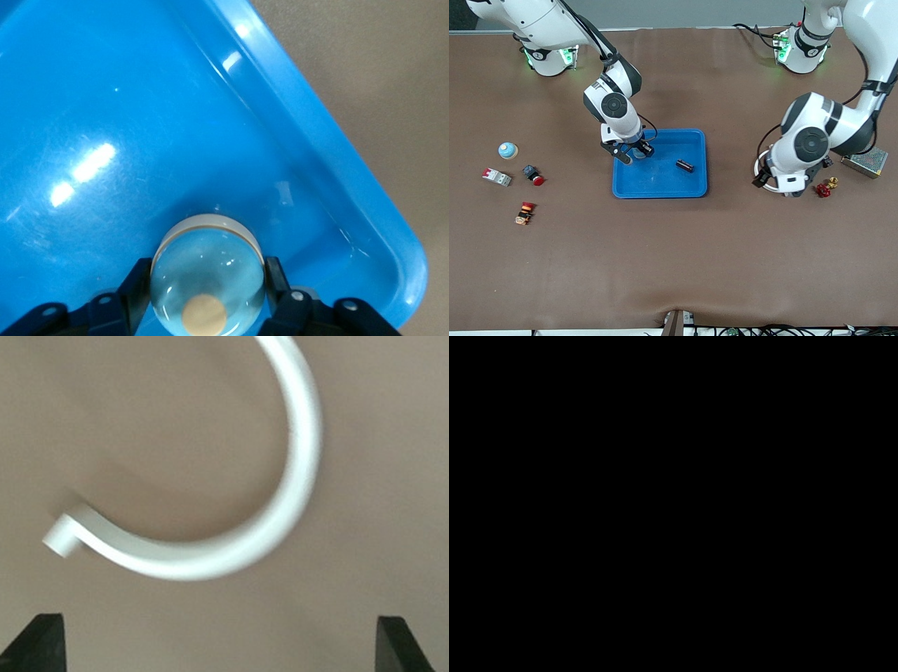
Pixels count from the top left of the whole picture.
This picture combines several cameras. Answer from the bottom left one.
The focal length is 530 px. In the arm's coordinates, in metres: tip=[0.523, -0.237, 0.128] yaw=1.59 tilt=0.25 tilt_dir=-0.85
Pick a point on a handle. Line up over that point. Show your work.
Handle: pixel (276, 507)
Where the gripper would land: (274, 514)
Offset right in the image ≈ 0.001 m
Offset up in the image ≈ 0.004 m
Image right, in the arm's axes = (cos(yaw), sin(yaw)) = (cos(1.59), sin(1.59)) = (-0.019, 1.000)
Image up, in the arm's axes = (-sin(yaw), cos(yaw)) = (-1.000, -0.019)
Move = offset right × image right + offset up × image up = 0.001 × (-0.019, 1.000) + 0.004 × (-1.000, -0.019) = (-0.004, 0.001) m
Goal = tip + move = (0.523, -0.237) + (-0.004, 0.001) = (0.519, -0.236) m
Length of the move = √((-0.004)² + 0.001²) = 0.004 m
Lined up before the move (within 0.02 m)? 0.004 < 0.02, so yes
